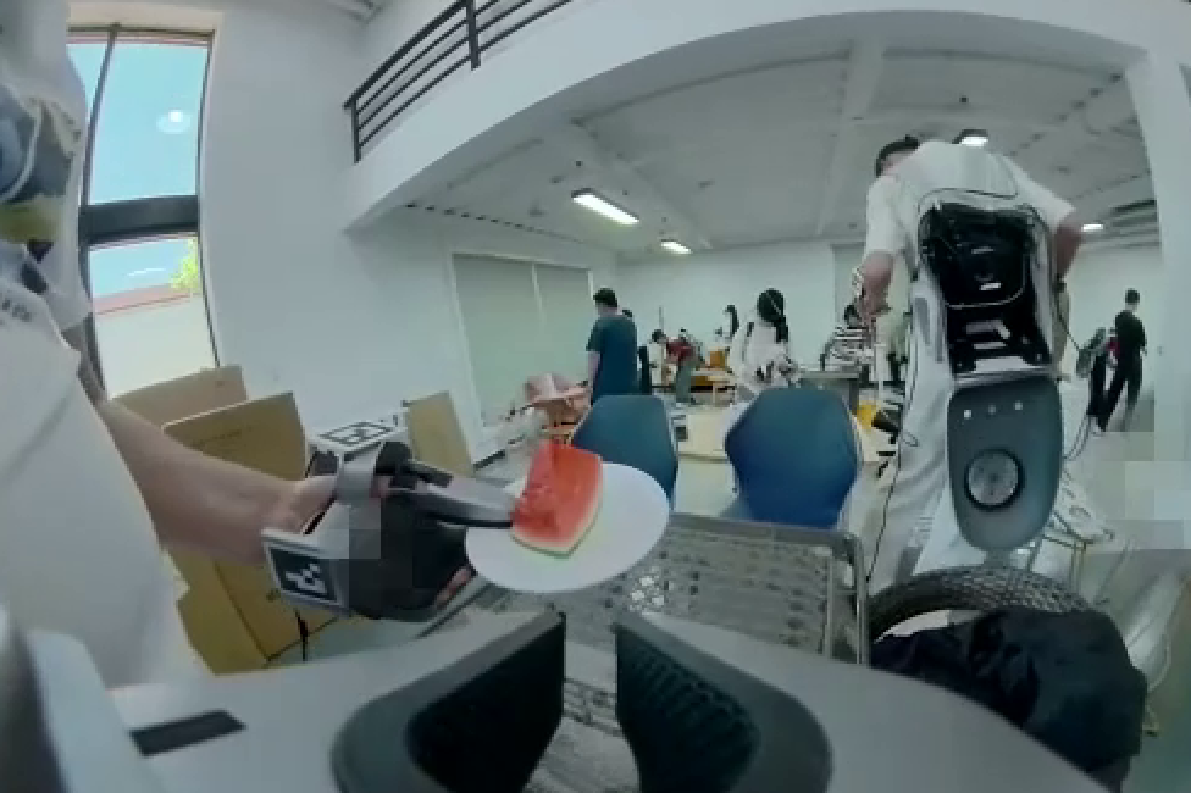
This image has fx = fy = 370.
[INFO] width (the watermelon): 56 mm.
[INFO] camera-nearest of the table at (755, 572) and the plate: The plate.
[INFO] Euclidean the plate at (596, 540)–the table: 487 mm.
